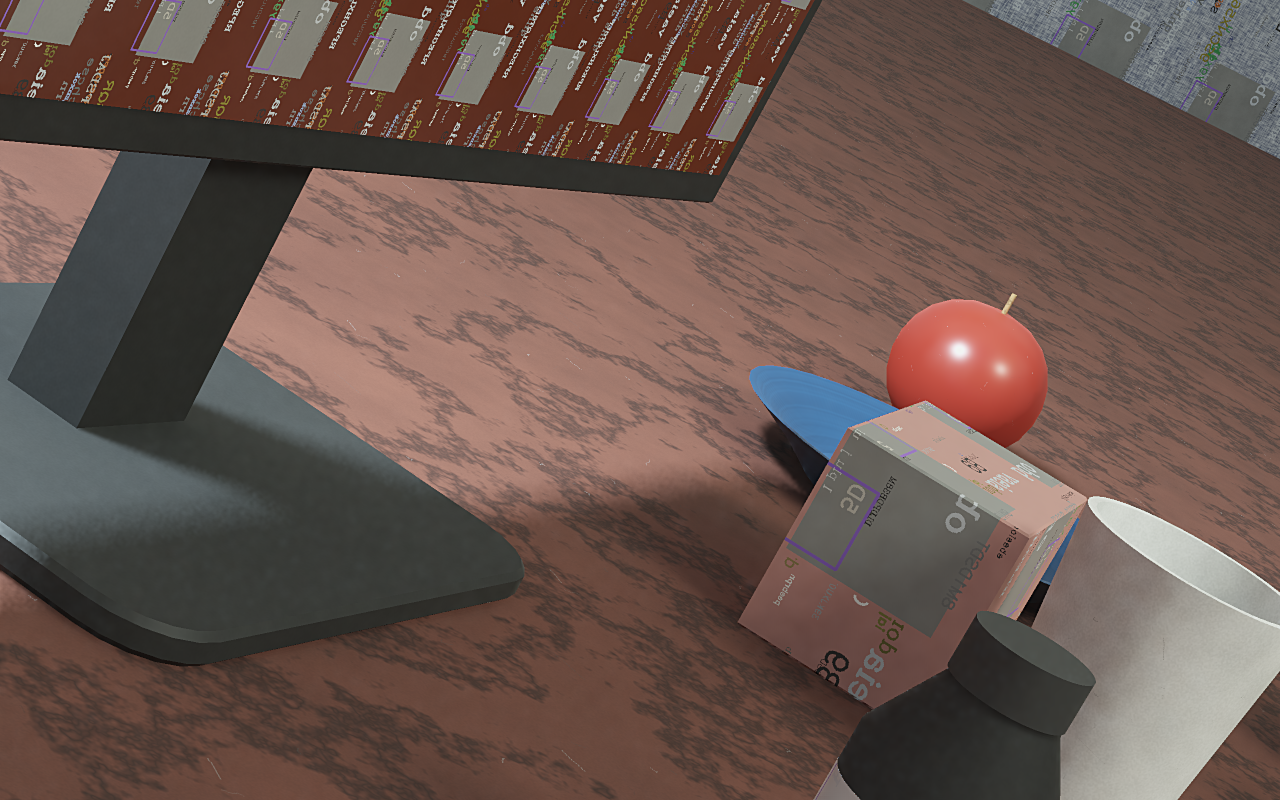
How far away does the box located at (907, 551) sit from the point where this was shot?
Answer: 94.5 cm
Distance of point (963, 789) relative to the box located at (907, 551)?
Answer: 31.1 cm
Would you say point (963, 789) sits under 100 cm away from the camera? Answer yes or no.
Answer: yes
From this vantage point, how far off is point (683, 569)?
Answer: 99.1 cm
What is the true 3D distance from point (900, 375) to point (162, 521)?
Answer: 66.4 cm
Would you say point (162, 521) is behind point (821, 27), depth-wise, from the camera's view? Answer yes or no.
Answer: no
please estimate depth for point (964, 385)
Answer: 135.4 cm
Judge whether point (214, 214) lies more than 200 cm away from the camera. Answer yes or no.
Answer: no
